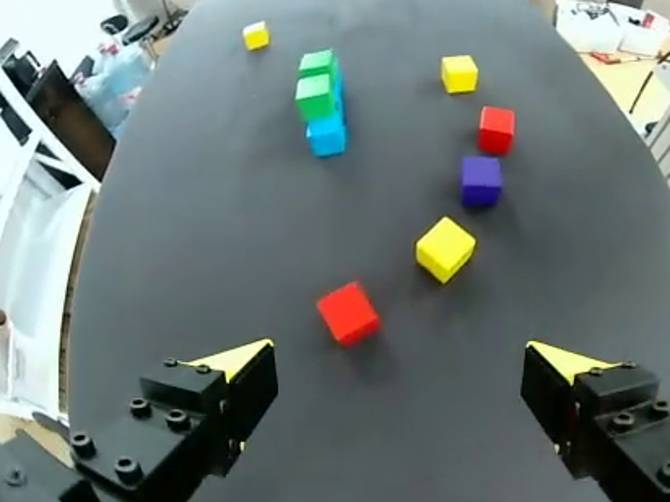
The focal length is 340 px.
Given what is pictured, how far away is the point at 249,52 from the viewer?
17.59 inches

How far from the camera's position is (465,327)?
23.0 cm

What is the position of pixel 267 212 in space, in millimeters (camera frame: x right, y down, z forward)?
(-62, -35, 309)

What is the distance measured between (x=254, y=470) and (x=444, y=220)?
9.41 inches

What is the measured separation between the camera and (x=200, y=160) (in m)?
0.36

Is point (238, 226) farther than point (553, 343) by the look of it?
Yes

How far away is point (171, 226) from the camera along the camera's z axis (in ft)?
1.08

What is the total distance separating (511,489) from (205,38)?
2.450ft

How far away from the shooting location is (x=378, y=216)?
283mm

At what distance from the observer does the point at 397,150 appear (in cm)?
30.8

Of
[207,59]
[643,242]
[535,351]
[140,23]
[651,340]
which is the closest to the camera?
[535,351]

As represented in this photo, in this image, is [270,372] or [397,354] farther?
[397,354]

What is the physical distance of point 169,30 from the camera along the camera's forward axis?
2.03m

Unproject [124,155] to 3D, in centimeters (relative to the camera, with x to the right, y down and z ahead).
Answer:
(-30.7, -12.5, 40.9)

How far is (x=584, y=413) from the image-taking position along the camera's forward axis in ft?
0.19

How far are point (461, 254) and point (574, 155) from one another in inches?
7.01

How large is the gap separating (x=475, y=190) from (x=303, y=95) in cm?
17.0

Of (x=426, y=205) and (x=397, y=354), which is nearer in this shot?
(x=397, y=354)

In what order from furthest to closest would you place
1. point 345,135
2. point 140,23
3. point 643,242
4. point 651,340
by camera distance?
point 140,23
point 345,135
point 643,242
point 651,340

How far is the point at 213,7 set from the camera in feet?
1.94

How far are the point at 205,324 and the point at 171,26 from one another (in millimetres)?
2687

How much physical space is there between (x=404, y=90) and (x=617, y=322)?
315mm

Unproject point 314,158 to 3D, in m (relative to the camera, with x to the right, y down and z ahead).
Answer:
(-0.021, -0.089, 0.324)
